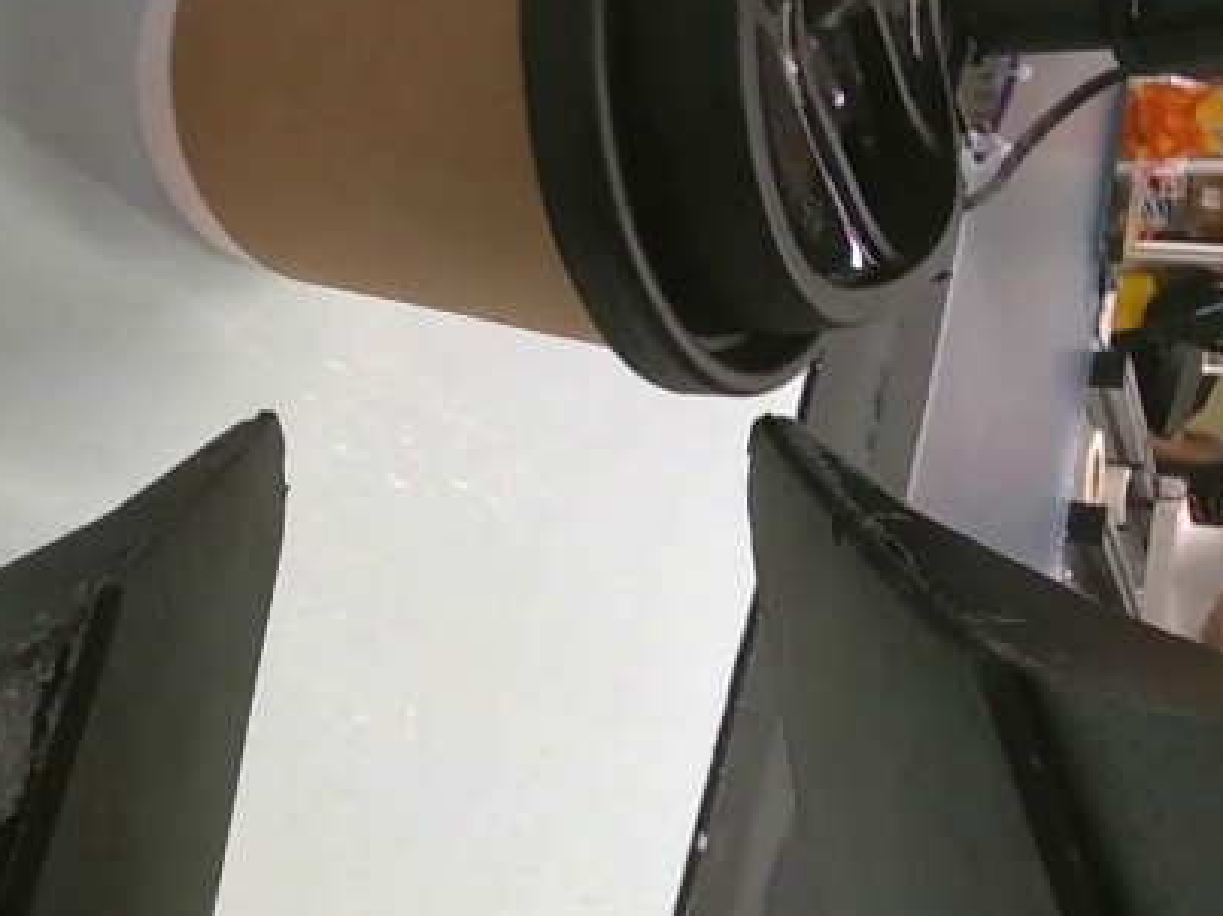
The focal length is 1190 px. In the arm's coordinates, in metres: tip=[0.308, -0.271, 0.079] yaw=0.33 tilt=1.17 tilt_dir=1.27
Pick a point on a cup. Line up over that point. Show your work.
Cup: pixel (365, 74)
Where the gripper would land: (149, 414)
Error right in the picture ~ -0.009 m (measured in the arm's xy plane; from this camera angle, the point appears right of the landing spot)
Error up in the picture ~ 0.048 m
Picture right, in the arm's axes = (cos(yaw), sin(yaw)) = (cos(0.33), sin(0.33)) = (0.946, 0.324)
Picture up, in the arm's axes = (-sin(yaw), cos(yaw)) = (-0.324, 0.946)
Move = error right * picture right + error up * picture up = -0.009 * (0.946, 0.324) + 0.048 * (-0.324, 0.946) = (-0.024, 0.042) m
Goal = tip + move = (0.308, -0.271) + (-0.024, 0.042) = (0.284, -0.229) m
Length of the move = sqrt((-0.024)**2 + 0.042**2) = 0.048 m
Lined up already (within 0.02 m)? 0.048 >= 0.02, so no
